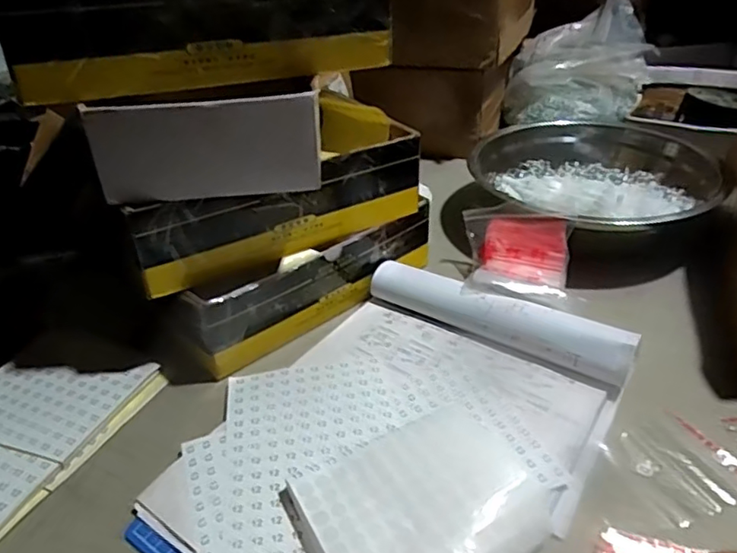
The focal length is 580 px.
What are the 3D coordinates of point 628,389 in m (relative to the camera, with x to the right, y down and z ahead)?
(0.193, 0.085, 0.444)

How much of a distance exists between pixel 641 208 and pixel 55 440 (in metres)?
0.539

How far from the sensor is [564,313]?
0.458 metres

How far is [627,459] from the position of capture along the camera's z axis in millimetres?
395

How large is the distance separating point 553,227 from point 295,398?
0.274 meters

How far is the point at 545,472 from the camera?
37.9 centimetres

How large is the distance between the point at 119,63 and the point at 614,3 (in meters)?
0.692

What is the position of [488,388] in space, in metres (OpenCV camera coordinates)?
(0.090, 0.084, 0.441)

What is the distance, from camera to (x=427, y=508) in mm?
337

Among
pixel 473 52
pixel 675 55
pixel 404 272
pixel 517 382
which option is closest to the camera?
pixel 517 382

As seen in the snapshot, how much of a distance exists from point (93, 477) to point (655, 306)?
47.7cm

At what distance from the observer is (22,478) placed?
37.3 centimetres

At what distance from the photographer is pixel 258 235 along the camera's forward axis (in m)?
0.449

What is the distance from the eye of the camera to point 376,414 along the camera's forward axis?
16.57 inches

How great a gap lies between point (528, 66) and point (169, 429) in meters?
0.668

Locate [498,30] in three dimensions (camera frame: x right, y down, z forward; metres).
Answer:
(0.149, -0.284, 0.686)

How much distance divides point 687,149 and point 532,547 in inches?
17.60

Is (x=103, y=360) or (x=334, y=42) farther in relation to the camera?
(x=103, y=360)

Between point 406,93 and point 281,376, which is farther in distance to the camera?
point 406,93

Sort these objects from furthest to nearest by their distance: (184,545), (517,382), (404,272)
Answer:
(404,272) > (517,382) > (184,545)

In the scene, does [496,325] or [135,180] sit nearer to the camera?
[135,180]

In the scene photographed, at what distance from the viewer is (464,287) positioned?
1.614 feet

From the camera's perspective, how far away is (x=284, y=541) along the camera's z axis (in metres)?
0.343
